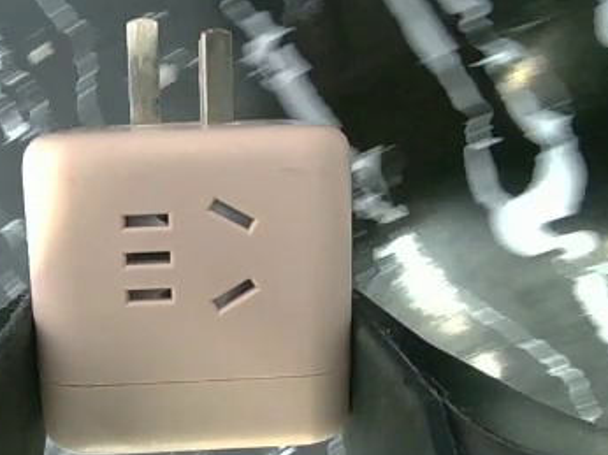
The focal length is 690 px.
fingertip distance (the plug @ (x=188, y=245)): 34mm.
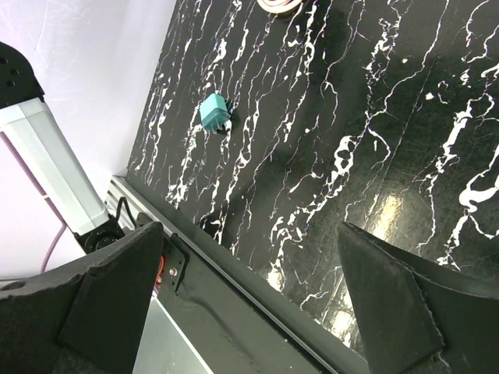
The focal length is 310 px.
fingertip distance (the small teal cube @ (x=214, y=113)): 361mm.
